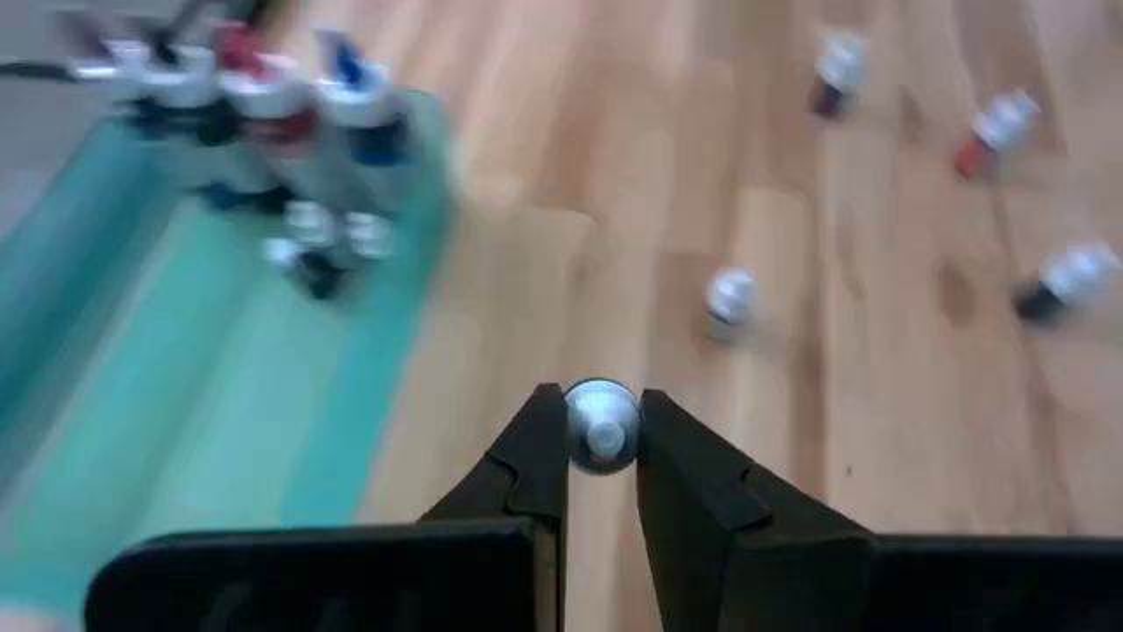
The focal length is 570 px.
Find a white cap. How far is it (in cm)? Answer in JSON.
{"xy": [844, 55], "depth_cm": 31.2}
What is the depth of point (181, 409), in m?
0.291
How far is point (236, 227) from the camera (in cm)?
34.4
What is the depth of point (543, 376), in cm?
28.2
